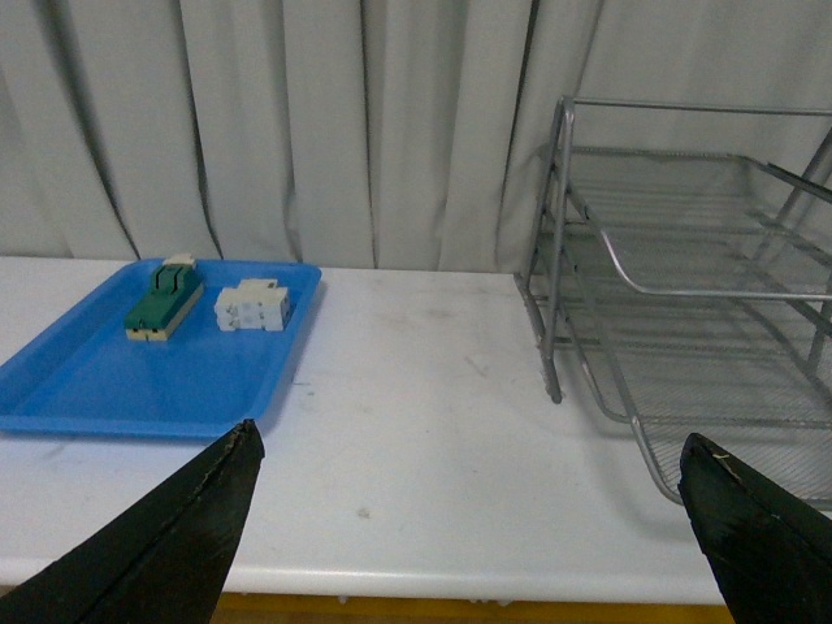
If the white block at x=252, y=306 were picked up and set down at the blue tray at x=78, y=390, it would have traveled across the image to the left.
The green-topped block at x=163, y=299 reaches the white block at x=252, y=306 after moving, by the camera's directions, 0.114 m to the right, 0.008 m down and 0.020 m back.
